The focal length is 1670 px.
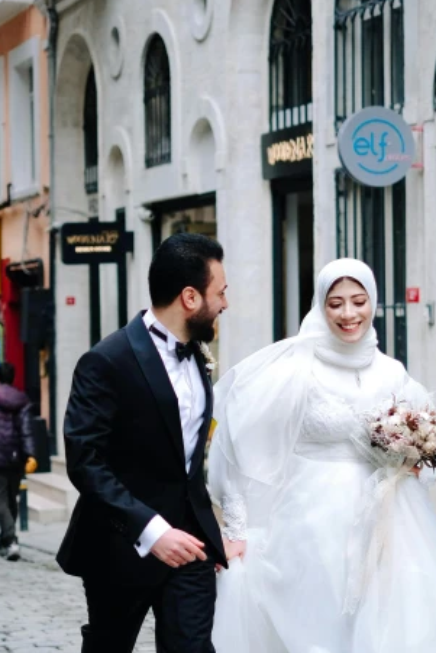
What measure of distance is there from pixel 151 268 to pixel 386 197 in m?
7.64

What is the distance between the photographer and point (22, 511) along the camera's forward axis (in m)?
17.0

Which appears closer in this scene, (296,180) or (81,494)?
(81,494)

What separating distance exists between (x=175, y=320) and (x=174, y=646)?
1082mm

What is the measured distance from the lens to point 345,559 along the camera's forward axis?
19.1ft

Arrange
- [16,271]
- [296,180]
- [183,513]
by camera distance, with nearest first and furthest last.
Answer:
1. [183,513]
2. [296,180]
3. [16,271]

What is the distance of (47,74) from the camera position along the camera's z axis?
22.4 m

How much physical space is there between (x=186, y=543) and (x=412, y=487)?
991 mm

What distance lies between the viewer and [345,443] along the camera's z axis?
606cm

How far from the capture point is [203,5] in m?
17.5

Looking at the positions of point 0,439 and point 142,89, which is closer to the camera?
point 0,439

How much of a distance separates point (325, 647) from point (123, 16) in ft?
48.6

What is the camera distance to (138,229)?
1960cm

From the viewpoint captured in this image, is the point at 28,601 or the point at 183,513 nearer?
the point at 183,513

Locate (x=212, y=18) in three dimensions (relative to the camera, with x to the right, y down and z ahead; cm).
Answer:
(-6, -312, 1701)

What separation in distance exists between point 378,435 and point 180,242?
98 centimetres

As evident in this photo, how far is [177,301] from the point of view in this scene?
5.62 m

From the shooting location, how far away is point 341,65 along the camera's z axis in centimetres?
1406

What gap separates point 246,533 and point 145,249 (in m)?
13.5

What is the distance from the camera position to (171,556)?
17.4 feet

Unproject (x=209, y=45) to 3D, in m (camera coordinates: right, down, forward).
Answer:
(-0.09, -2.87, 17.16)

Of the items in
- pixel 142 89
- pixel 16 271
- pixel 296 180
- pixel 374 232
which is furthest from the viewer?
pixel 16 271

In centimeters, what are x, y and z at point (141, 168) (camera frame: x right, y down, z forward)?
(-89, -184, 1954)
